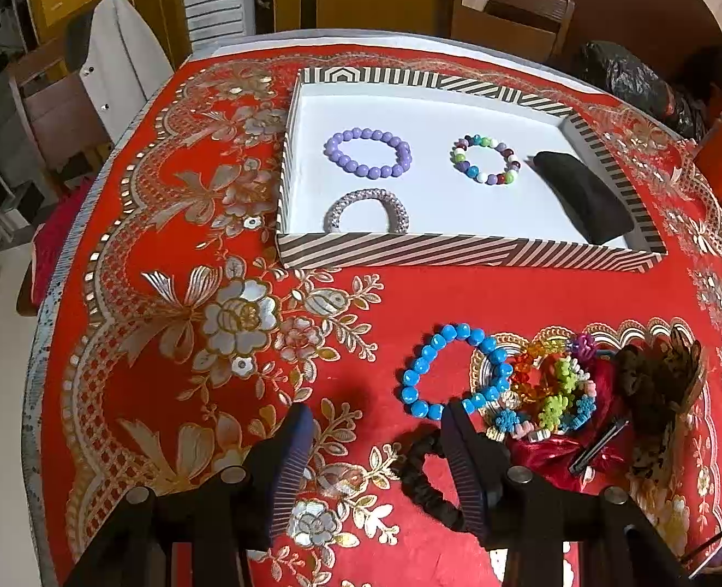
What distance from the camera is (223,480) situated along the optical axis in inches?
2.79

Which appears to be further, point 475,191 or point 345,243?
point 475,191

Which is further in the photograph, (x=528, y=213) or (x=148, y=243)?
(x=528, y=213)

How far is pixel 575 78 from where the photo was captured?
0.49 m

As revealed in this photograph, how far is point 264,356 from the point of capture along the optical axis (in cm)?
18.5

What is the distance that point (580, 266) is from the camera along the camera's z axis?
0.23m

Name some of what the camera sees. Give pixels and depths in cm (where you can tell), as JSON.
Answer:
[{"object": "lilac bead bracelet", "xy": [367, 153]}, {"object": "ruched black scrunchie", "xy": [424, 485], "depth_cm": 15.0}, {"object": "glossy blue bead bracelet", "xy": [452, 370]}, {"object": "zigzag-striped tray", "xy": [460, 250], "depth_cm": 20.4}]

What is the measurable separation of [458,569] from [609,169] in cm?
39.7

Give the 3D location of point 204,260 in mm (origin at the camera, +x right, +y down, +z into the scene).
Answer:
(-108, -24, 213)

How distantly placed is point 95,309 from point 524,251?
0.31 metres

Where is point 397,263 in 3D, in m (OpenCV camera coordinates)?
(0.023, -0.019, 0.214)

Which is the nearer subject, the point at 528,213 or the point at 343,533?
the point at 343,533

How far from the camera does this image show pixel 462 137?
0.29 meters

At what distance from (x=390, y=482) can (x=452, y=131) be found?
30.6 centimetres

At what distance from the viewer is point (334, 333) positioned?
195mm

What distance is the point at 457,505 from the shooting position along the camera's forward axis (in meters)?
0.15

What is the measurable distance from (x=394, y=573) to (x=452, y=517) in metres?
0.05

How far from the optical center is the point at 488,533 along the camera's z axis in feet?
0.19
